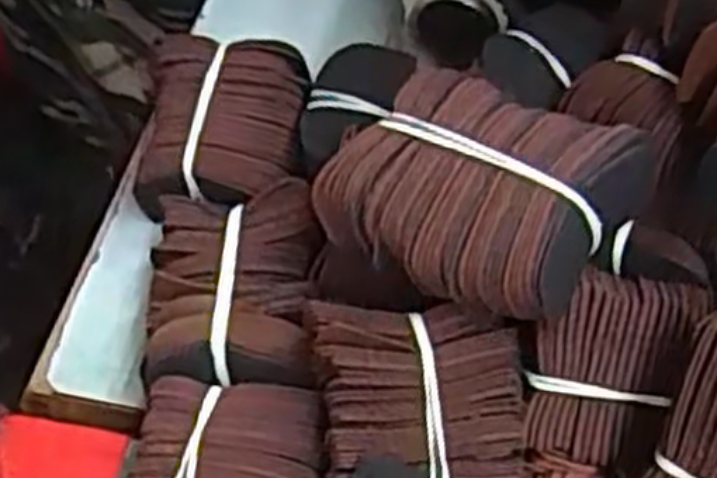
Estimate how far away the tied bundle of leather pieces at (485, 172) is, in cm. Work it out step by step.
Endpoints: (313, 88), (649, 202)
Real span ≈ 13.9 cm
Span in the image = √((649 − 313)² + (202 − 88)²) = 355 px
Focal length ≈ 1060 px
Distance from the camera = focal length × real span / span in the image = 1060 × 13.9 / 355 = 41.5 cm
